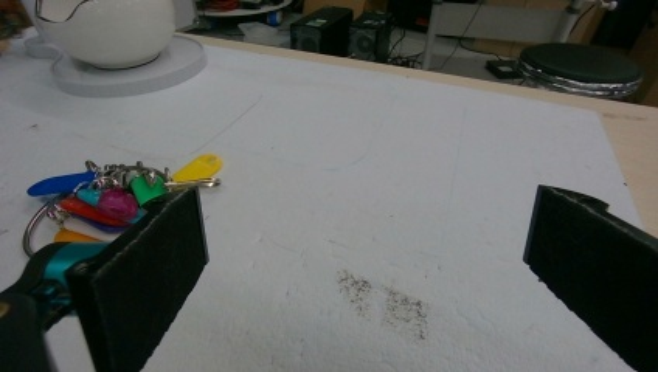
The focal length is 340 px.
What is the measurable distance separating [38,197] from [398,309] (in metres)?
0.254

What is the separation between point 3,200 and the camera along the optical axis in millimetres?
232

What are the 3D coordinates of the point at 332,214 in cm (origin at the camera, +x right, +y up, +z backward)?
(0.3, -2.0, -22.4)

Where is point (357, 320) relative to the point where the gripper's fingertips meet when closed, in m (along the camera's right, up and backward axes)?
(0.005, -0.061, -0.056)

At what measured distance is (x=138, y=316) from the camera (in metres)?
0.062

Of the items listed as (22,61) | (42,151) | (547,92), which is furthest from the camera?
(22,61)

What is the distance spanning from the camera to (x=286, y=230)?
0.213 meters

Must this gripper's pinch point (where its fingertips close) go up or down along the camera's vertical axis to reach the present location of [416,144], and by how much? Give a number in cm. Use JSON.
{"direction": "up", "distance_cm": 4.1}

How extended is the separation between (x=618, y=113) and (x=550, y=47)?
2.714 ft

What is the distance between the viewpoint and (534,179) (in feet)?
0.828

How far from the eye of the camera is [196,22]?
2.354 meters

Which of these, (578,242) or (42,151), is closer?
(578,242)

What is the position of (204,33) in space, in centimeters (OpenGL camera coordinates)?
(-94.5, 115.1, -253.9)

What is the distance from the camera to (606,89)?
828 millimetres

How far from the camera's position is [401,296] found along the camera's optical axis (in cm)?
17.9

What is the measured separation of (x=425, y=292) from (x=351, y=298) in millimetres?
40

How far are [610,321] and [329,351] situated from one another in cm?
11.6

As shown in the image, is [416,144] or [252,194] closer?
[252,194]

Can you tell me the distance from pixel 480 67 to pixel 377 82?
1979 millimetres

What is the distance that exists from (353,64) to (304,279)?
332mm

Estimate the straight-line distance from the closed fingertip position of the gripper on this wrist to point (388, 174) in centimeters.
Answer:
14.9

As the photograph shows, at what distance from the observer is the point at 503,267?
0.631 ft

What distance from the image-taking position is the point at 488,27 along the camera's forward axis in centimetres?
156.9

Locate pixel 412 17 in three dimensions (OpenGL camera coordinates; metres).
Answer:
(0.635, 1.284, -2.572)

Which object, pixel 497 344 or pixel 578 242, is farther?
pixel 497 344

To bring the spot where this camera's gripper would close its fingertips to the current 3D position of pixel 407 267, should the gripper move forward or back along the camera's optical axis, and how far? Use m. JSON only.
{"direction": "forward", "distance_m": 0.080}

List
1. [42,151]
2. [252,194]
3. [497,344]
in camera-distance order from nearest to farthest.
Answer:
[497,344], [252,194], [42,151]
